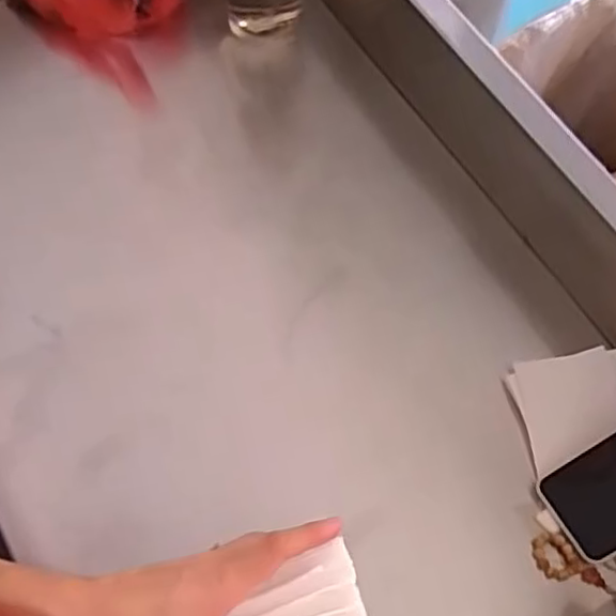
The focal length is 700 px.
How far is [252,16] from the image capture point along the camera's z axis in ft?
2.48

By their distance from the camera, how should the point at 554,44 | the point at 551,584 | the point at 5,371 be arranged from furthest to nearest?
the point at 554,44
the point at 5,371
the point at 551,584

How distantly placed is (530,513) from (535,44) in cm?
59.9

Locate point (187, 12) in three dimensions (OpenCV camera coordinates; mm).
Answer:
(-126, -309, 751)

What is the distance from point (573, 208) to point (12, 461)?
0.49m

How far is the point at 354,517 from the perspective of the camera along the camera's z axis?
52.7 cm

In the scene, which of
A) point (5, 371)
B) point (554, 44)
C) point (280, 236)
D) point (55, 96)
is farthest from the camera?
point (554, 44)

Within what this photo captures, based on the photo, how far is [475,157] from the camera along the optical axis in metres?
0.69

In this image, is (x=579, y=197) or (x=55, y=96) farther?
(x=55, y=96)

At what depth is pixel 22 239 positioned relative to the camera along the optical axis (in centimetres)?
63.8

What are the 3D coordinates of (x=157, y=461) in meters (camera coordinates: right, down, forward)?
(-0.118, 0.122, 0.543)

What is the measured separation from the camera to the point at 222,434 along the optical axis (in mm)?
553

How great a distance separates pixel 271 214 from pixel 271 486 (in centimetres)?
25.3

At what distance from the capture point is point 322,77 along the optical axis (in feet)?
2.40

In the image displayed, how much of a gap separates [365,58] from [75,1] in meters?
0.29

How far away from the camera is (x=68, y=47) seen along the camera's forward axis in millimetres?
748

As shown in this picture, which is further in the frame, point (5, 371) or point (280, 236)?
point (280, 236)

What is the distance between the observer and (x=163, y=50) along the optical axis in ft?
2.47

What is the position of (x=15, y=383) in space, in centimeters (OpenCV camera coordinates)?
(-23.6, 6.2, 56.2)

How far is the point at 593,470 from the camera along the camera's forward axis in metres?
1.12

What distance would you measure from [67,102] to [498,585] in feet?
1.98

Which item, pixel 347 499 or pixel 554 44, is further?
pixel 554 44

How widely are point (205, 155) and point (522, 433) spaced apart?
395mm
